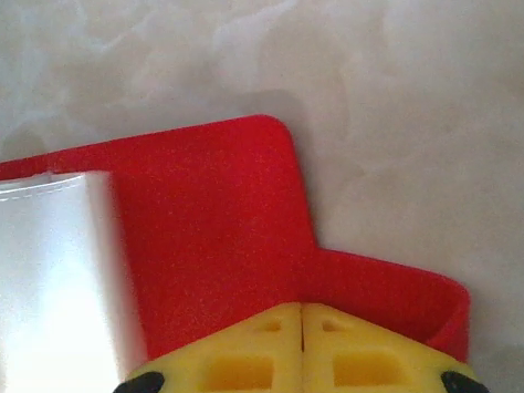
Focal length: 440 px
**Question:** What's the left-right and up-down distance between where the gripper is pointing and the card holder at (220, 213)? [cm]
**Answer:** 1.8 centimetres left, 2.0 centimetres up

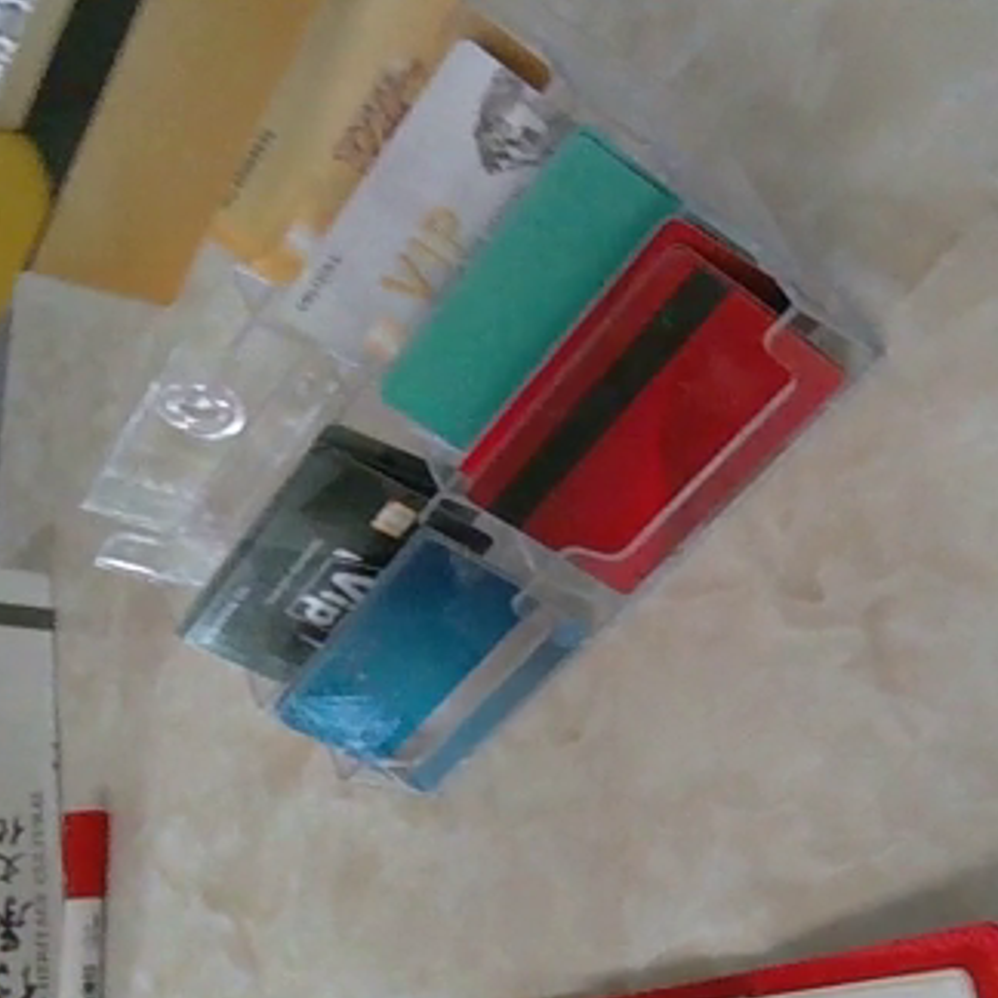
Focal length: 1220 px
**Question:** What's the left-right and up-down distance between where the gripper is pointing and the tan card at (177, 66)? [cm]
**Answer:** 8.2 centimetres left, 5.1 centimetres up

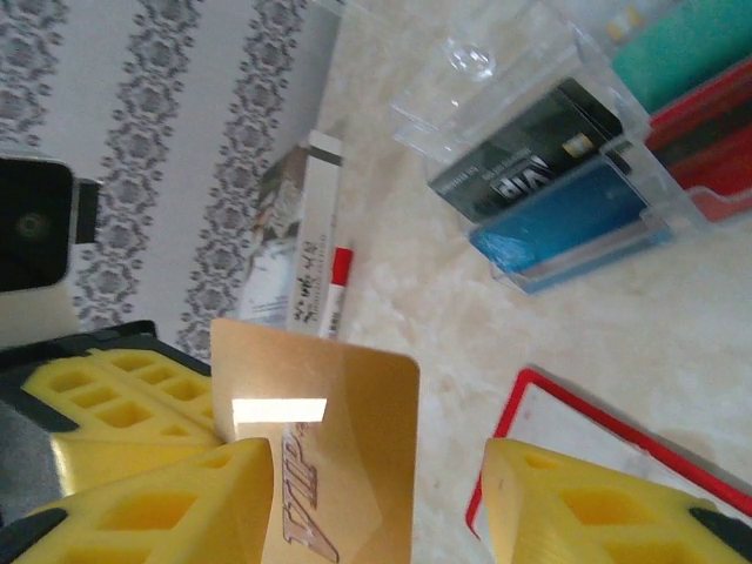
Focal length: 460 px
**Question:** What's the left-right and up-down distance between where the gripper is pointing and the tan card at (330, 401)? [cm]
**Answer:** 1.0 centimetres left, 0.9 centimetres up

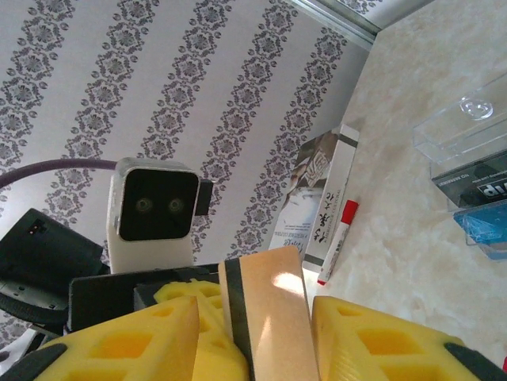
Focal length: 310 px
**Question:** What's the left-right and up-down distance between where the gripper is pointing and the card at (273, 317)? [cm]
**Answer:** 0.5 centimetres right, 0.1 centimetres down

